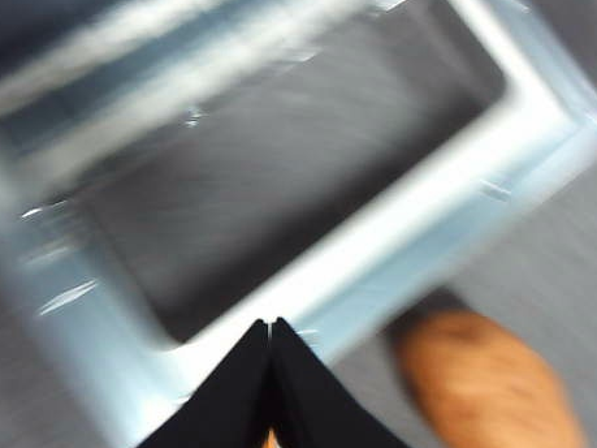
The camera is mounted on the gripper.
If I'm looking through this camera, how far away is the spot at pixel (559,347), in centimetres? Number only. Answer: 34
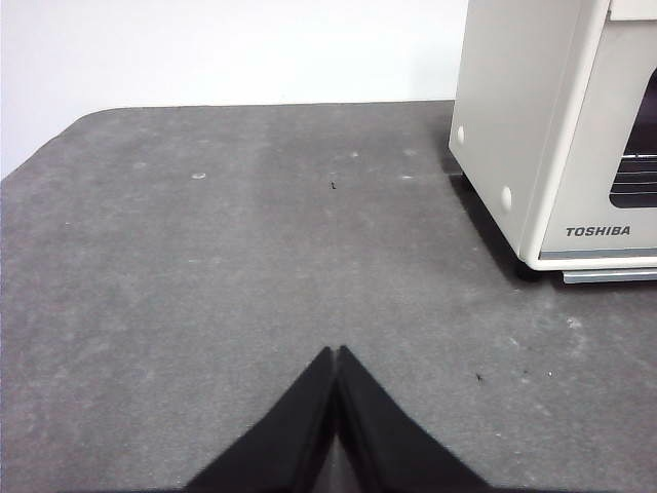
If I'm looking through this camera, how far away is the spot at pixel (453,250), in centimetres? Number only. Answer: 38
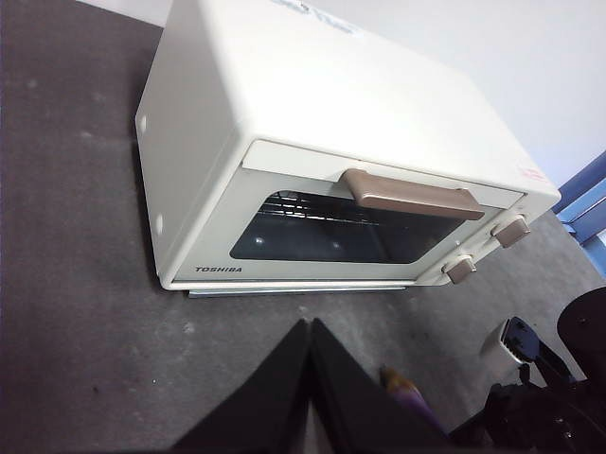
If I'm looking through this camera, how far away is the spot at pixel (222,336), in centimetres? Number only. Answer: 38
